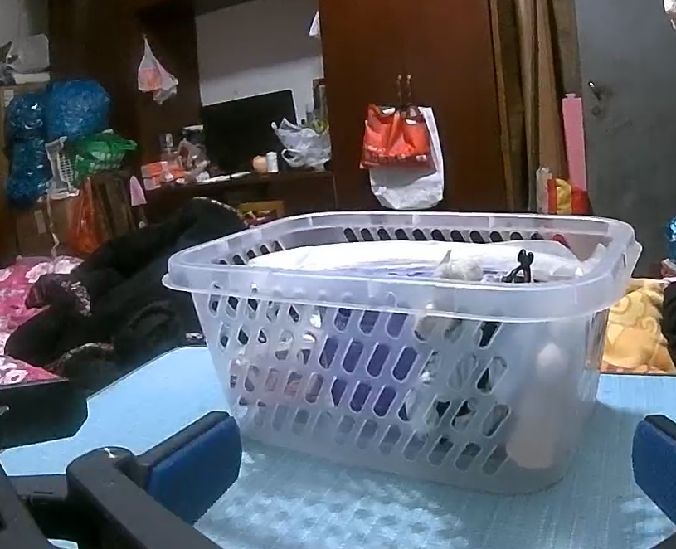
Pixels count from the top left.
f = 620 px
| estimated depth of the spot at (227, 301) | 37.7 cm. |
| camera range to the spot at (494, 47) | 231.3 cm. |
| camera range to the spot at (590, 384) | 32.6 cm. |
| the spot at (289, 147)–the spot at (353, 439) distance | 264.5 cm. |
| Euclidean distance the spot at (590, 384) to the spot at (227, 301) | 22.0 cm. |
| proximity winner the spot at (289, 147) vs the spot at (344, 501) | The spot at (344, 501). |
